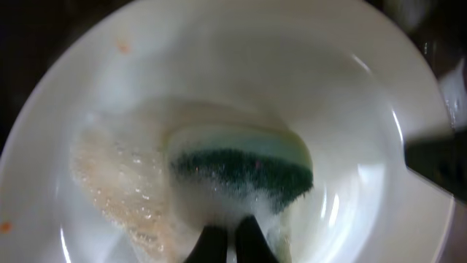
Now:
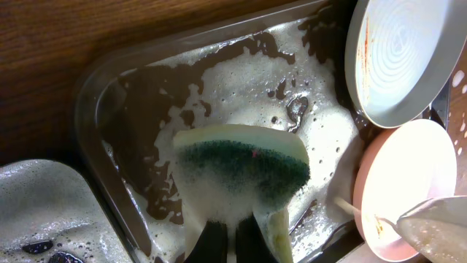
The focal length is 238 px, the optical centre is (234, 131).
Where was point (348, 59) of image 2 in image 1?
out of view
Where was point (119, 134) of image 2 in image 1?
out of view
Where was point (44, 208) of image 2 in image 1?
out of view
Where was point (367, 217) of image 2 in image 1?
out of view
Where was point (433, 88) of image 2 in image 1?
out of view
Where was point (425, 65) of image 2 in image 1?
out of view
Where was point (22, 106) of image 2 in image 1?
out of view
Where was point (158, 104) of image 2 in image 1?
out of view
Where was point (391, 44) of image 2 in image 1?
out of view
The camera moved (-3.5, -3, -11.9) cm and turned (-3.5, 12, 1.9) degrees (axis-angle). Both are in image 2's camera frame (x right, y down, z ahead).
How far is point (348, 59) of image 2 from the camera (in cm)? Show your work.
Match in image 1: out of view, so can't triangulate
Depth ≈ 21.0 cm
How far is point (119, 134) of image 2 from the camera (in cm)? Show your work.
Match in image 1: out of view, so can't triangulate
Depth ≈ 15.2 cm
